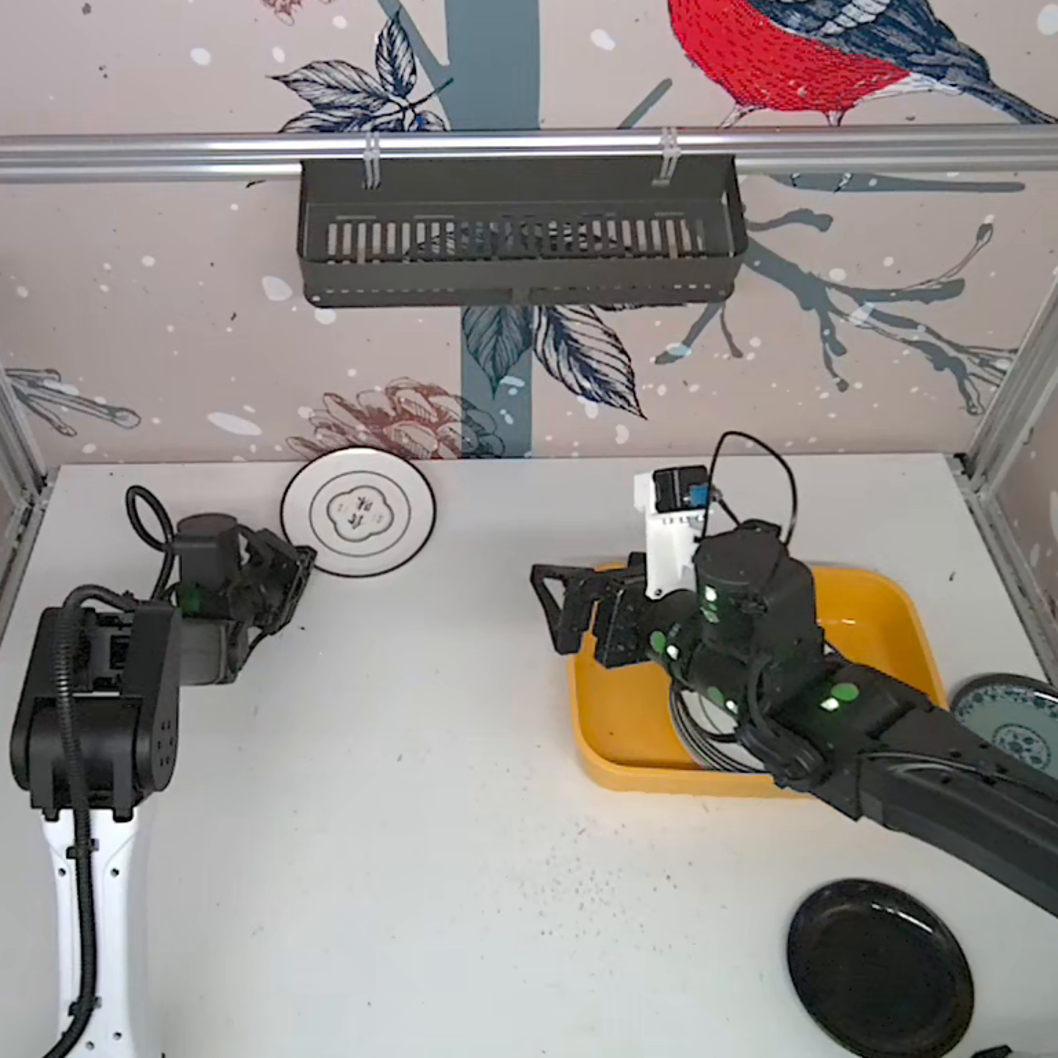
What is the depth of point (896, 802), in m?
0.55
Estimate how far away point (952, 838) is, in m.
0.53
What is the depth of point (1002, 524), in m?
1.23
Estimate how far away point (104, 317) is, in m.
1.10
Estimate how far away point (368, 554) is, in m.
1.14
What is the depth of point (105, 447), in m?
1.24
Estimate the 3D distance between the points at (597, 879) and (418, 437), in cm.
58.1
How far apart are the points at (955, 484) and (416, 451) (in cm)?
65.7
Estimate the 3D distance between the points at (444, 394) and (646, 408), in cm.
24.8
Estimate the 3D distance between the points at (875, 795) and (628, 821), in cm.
40.1
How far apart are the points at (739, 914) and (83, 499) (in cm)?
87.2
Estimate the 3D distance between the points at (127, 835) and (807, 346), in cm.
89.7
